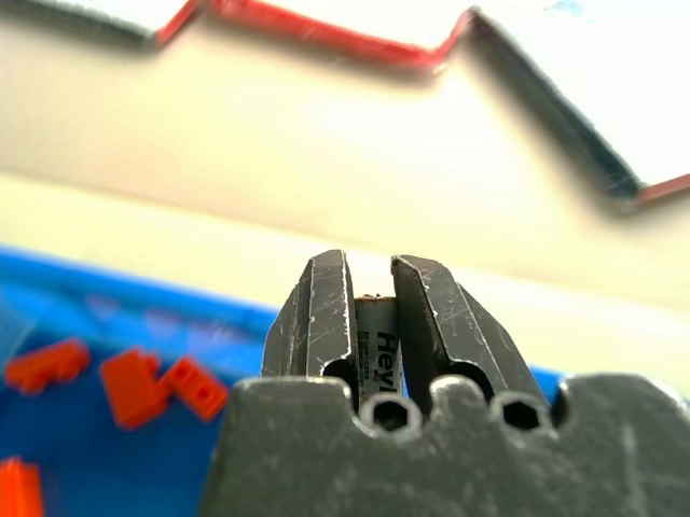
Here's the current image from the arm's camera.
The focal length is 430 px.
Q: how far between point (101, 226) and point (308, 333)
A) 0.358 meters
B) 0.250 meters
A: B) 0.250 meters
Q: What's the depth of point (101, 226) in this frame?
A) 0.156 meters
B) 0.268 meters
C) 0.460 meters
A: B) 0.268 meters
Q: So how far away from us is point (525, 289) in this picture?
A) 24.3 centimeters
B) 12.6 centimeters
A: A) 24.3 centimeters
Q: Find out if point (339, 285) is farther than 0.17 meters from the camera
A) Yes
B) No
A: B) No
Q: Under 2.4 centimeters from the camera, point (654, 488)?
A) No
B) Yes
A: A) No
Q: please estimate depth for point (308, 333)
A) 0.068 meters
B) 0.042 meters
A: A) 0.068 meters
